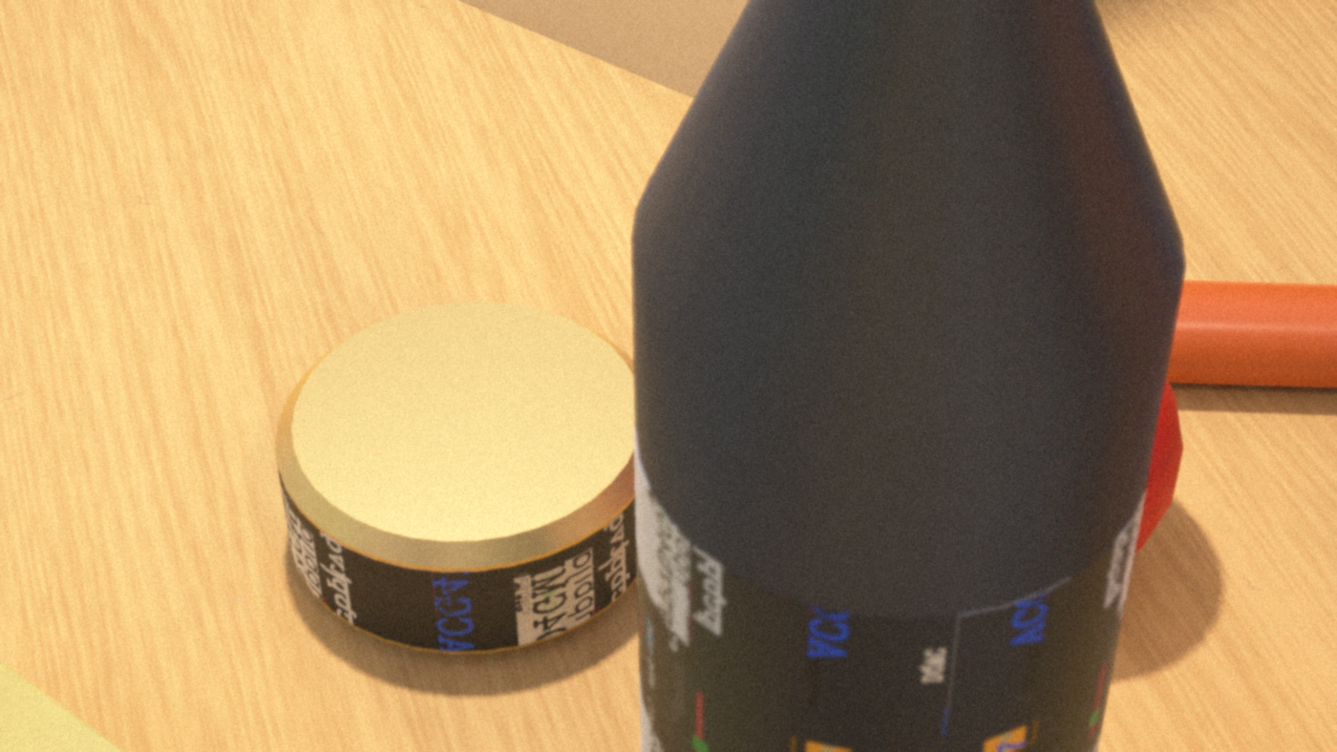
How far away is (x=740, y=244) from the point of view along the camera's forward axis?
0.986 feet

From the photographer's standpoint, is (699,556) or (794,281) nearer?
(794,281)

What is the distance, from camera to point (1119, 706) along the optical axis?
1.653ft

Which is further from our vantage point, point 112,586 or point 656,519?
point 112,586

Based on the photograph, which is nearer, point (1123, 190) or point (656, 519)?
point (1123, 190)

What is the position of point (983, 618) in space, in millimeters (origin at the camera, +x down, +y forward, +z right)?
(33, 324, 43)

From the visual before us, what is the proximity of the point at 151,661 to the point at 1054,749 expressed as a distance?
233 mm

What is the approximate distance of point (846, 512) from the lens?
31.0 cm

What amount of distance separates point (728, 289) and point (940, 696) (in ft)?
0.233

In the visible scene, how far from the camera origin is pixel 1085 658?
1.136 ft

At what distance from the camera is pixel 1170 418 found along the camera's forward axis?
503mm

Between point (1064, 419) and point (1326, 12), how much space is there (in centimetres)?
43.5

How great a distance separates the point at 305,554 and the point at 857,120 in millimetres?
260

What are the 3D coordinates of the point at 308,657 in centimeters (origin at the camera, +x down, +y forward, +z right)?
(6.1, 51.5, -7.8)

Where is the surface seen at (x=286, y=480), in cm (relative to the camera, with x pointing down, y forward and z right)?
(2.3, 51.1, -8.3)

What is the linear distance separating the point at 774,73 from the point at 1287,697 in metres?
0.265

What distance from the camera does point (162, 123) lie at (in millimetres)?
661

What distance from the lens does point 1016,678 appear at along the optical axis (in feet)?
1.103

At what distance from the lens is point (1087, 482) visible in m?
0.316

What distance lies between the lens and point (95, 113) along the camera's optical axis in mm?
664

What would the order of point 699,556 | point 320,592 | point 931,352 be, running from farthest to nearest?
point 320,592 → point 699,556 → point 931,352

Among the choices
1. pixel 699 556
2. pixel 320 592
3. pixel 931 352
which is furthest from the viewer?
pixel 320 592

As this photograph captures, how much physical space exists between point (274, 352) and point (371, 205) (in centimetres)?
6.2
